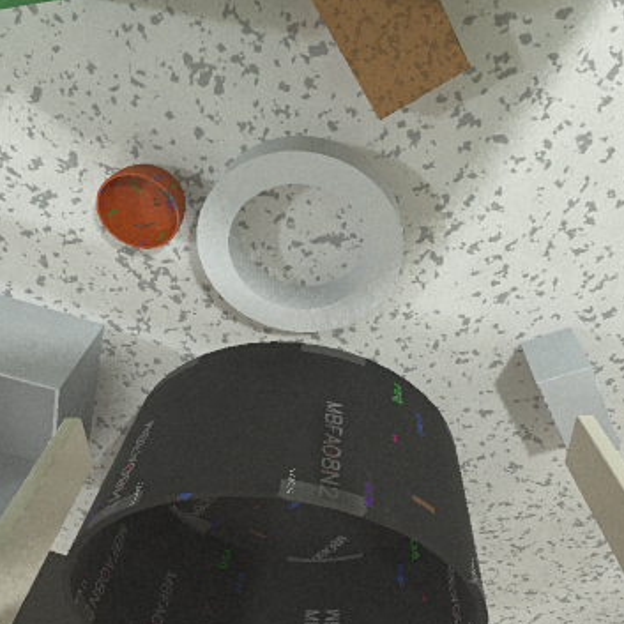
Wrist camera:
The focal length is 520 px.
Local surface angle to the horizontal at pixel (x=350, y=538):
0°
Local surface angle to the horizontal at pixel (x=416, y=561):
89°
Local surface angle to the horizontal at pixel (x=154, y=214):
0°
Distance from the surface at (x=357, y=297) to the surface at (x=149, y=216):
13 centimeters
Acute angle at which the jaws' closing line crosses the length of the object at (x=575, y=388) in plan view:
62°
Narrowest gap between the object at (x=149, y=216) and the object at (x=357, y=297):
1 centimeter
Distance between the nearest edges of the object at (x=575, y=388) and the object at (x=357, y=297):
10 centimeters
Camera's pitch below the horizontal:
53°
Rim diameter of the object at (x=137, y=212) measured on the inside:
4 centimeters
